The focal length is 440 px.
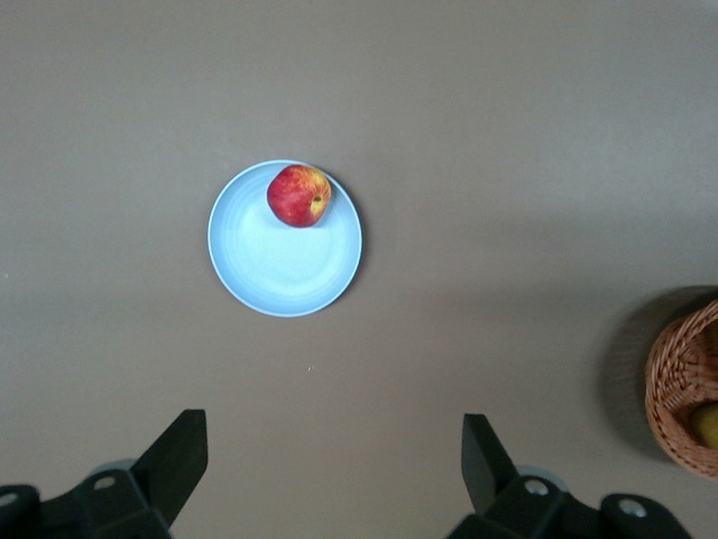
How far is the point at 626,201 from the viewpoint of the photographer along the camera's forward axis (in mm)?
538

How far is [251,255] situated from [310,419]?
24.6cm

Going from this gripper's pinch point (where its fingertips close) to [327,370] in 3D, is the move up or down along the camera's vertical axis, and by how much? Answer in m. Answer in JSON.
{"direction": "down", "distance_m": 0.071}

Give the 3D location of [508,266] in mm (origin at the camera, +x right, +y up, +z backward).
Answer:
(189, 10, -563)

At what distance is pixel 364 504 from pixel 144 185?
1.794 ft

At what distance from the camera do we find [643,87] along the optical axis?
1.692 feet

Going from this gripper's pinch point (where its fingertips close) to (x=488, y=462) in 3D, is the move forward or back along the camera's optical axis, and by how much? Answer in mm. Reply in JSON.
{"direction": "back", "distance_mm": 46}

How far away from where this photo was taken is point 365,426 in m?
0.614

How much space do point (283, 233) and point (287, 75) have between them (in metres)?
0.197

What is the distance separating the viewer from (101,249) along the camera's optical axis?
1.965 feet

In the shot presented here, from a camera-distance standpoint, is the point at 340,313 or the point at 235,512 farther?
the point at 235,512

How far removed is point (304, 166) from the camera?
510 mm

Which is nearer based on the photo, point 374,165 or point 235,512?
point 374,165

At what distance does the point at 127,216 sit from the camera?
1.930 feet

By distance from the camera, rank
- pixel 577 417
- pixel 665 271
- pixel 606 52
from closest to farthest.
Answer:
1. pixel 606 52
2. pixel 665 271
3. pixel 577 417

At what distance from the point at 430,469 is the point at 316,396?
193 mm

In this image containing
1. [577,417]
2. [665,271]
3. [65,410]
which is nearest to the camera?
[665,271]

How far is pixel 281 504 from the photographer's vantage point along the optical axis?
64.6 centimetres

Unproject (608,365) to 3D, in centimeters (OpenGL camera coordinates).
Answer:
(32.8, -12.1, -57.5)

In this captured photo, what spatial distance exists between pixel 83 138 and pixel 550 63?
60.5 cm

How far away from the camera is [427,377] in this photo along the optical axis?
0.596m

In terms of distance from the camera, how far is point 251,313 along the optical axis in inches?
23.58

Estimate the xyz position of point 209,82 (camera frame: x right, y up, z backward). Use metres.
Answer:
(-0.196, 0.244, -0.551)

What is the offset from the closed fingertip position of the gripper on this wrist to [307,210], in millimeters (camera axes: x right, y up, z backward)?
(-53, 136, -343)

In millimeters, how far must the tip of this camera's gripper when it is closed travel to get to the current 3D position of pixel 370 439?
485

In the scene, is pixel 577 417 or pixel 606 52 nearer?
pixel 606 52

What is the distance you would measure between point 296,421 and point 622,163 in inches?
21.57
